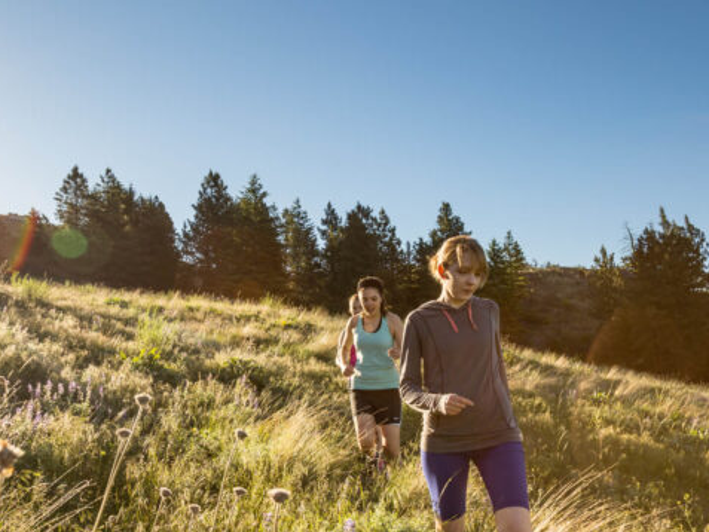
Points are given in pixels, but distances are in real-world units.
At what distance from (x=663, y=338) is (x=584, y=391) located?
29.8 meters

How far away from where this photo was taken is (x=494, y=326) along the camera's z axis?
133 inches

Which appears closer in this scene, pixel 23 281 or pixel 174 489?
pixel 174 489

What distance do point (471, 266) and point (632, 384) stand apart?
11.9 meters

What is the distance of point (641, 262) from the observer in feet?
124

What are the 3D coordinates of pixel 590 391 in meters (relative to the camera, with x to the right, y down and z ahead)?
(5.21, 2.84, 11.28)

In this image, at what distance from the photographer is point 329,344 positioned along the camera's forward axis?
11.6 m

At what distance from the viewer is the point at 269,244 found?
148 feet

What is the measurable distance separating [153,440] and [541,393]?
8.16 meters

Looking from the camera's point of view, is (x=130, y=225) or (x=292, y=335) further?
(x=130, y=225)

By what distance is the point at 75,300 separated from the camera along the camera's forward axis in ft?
40.9

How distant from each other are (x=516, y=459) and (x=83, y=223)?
51.4m

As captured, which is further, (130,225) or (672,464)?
(130,225)

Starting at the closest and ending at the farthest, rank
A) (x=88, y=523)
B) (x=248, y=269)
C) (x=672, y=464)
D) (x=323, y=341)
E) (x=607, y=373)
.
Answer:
(x=88, y=523) → (x=672, y=464) → (x=323, y=341) → (x=607, y=373) → (x=248, y=269)

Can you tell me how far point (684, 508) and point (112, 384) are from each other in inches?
259

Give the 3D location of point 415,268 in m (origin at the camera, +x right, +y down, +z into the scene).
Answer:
(5.13, 0.37, 44.01)

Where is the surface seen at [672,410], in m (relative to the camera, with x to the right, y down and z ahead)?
(6.04, 2.82, 9.80)

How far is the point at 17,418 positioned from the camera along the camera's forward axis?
3.89m

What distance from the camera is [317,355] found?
35.8 feet

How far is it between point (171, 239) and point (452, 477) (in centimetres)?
4648

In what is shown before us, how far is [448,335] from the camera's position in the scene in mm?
3278

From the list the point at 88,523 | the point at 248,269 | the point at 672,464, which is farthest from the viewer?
the point at 248,269

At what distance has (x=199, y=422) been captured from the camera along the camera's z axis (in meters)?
5.48
